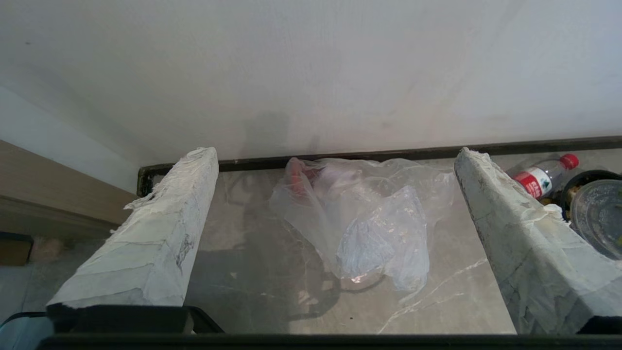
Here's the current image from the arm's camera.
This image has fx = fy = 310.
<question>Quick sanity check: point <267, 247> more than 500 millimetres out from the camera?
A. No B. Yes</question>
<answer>B</answer>
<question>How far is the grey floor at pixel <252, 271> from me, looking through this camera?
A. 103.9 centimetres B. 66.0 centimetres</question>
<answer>B</answer>
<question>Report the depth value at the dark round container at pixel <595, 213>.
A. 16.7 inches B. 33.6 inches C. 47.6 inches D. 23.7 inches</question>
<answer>D</answer>
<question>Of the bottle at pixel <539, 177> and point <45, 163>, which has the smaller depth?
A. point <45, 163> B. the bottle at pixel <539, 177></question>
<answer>A</answer>
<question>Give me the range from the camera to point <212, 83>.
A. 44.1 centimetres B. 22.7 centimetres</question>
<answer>A</answer>
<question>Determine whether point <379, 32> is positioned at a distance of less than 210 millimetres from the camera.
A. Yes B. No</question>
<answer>B</answer>
